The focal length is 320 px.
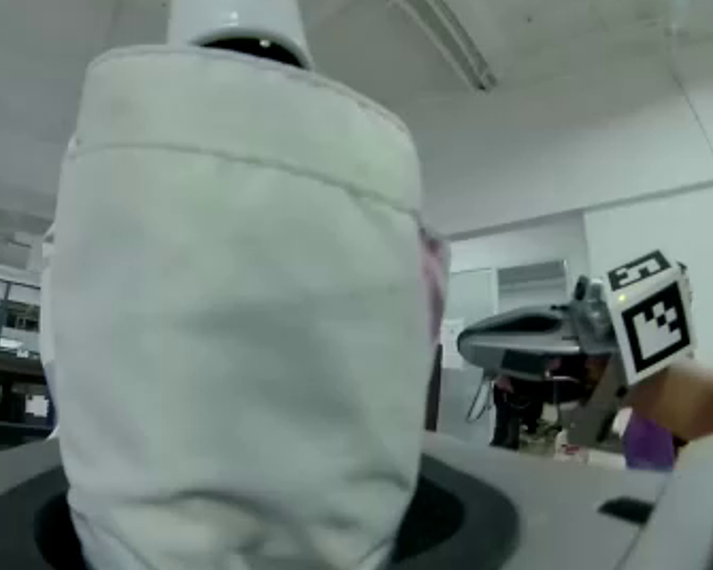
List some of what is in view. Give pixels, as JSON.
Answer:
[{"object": "folded white umbrella", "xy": [237, 341]}]

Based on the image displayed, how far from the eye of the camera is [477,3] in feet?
6.365

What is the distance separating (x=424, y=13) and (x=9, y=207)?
7.205m

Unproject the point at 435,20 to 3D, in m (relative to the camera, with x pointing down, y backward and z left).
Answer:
(-1.917, -2.060, -0.720)

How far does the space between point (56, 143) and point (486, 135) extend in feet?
16.841

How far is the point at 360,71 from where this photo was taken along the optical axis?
9.116 ft

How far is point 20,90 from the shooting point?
1852 mm

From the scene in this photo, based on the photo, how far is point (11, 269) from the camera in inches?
155.61

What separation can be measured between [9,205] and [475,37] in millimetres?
7483

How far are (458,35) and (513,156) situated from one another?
3.518 feet

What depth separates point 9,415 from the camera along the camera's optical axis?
4.361 metres

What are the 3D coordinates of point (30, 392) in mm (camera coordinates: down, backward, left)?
(2772, -4758, 7253)

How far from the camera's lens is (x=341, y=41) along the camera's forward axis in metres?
2.410

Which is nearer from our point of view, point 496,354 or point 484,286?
point 496,354

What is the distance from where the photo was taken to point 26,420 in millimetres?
4647

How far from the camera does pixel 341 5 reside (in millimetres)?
2051
